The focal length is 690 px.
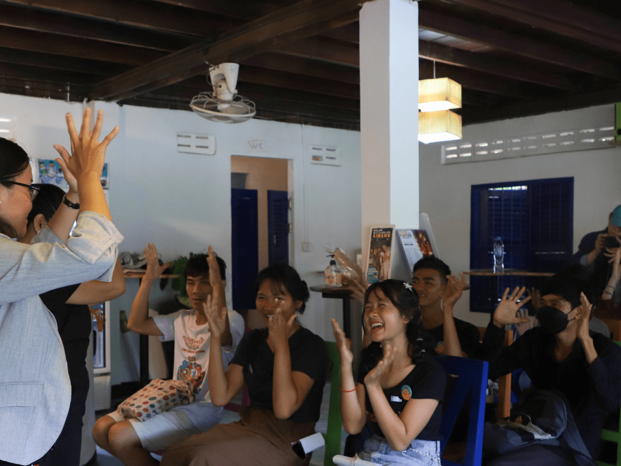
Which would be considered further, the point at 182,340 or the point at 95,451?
the point at 95,451

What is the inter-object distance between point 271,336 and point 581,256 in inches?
143

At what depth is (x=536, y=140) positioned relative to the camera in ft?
23.2

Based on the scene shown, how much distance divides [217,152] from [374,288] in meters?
4.57

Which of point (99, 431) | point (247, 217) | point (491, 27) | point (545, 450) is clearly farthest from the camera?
point (247, 217)

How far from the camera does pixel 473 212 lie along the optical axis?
296 inches

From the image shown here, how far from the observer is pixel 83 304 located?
1975mm

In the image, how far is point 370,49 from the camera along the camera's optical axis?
11.6ft

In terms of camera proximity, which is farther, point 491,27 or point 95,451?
point 491,27

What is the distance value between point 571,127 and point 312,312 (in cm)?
313

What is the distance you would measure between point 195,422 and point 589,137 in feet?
16.8

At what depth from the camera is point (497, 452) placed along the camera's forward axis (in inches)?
99.2

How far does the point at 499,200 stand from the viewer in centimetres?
739

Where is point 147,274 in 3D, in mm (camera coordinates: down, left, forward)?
(198, 772, 3232)

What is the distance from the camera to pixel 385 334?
229 cm

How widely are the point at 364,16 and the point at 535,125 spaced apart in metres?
4.02

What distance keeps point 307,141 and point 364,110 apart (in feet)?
12.5

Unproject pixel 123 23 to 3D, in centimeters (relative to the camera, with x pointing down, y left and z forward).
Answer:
(-127, 113, 420)

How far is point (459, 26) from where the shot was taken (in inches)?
179

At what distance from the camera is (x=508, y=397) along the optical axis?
2.86m

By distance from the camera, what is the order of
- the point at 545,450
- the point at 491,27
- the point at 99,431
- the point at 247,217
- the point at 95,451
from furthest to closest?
the point at 247,217 > the point at 491,27 > the point at 95,451 > the point at 99,431 > the point at 545,450

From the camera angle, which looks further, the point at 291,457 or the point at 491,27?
the point at 491,27

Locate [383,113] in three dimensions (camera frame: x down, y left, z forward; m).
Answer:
(-0.59, -0.36, 3.47)
